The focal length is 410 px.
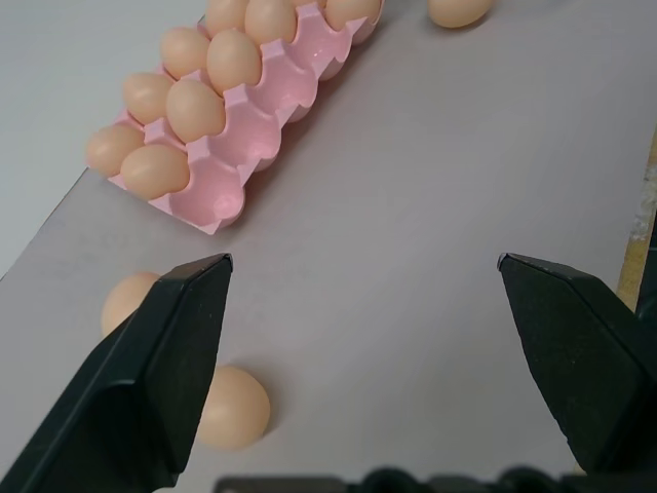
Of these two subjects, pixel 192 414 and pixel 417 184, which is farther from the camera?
pixel 417 184

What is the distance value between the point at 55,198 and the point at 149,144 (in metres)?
0.107

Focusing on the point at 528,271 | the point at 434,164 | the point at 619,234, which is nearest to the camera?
the point at 528,271

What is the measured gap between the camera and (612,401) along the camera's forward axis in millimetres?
64

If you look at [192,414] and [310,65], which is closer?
[192,414]

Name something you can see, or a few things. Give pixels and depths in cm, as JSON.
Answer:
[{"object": "flat pink moulded egg carton", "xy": [228, 153], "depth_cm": 26.9}]

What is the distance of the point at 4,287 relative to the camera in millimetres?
294

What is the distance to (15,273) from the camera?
0.973ft

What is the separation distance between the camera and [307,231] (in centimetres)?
25.2

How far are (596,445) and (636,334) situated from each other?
2.1 centimetres

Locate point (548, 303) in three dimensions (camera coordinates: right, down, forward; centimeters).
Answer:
(4.5, 1.1, 8.3)

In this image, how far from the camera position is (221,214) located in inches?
10.18

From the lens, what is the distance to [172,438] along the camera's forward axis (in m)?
0.066

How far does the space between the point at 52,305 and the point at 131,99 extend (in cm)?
15.4

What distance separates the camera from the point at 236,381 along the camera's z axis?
197mm

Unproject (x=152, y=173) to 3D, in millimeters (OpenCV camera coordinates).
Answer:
(-111, -47, 253)

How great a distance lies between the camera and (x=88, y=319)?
265mm
